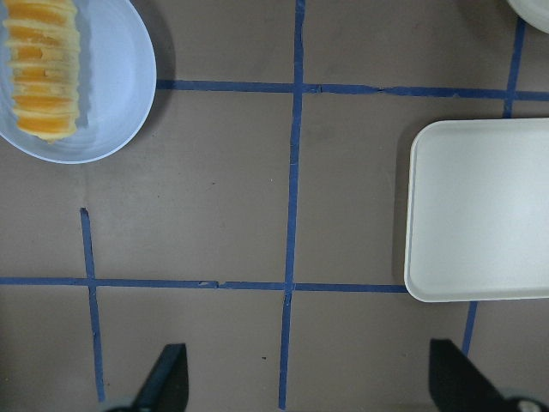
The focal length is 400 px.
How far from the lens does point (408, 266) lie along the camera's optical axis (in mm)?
488

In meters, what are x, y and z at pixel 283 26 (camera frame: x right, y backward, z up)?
(0.008, -0.421, 0.190)

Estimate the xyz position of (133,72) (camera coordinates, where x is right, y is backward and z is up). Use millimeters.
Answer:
(-154, -429, 144)

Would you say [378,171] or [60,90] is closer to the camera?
[60,90]

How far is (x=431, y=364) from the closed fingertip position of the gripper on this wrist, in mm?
47

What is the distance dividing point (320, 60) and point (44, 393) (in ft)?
1.827

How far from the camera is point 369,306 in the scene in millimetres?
506

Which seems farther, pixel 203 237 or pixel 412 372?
pixel 412 372

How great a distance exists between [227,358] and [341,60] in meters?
0.393

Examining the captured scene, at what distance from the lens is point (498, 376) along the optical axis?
53.5 cm

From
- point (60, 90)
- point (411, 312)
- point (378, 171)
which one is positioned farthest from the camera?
point (411, 312)

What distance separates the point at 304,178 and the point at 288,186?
2.0cm

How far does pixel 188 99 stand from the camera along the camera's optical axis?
439mm

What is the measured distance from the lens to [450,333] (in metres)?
0.518

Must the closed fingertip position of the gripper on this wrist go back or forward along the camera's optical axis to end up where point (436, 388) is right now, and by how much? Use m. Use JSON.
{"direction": "back", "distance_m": 0.021}

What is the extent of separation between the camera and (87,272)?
49.1cm

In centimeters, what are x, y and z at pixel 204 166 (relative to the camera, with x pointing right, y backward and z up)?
(-8.2, -45.8, 4.5)

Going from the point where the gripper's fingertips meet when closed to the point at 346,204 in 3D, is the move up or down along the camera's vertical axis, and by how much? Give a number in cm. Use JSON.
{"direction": "up", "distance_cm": 5.9}

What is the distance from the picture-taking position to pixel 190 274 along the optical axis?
492 mm

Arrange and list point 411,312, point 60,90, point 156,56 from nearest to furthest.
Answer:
1. point 60,90
2. point 156,56
3. point 411,312

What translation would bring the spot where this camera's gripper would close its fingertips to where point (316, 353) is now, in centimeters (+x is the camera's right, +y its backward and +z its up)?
(4.0, -36.3, -13.5)

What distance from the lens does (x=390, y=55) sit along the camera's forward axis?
0.429 m

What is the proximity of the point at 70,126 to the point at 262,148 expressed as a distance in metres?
0.205

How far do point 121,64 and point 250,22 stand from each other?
0.146 meters

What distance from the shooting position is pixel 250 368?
0.528m

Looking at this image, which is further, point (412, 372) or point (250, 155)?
point (412, 372)

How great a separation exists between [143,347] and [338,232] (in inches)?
11.52
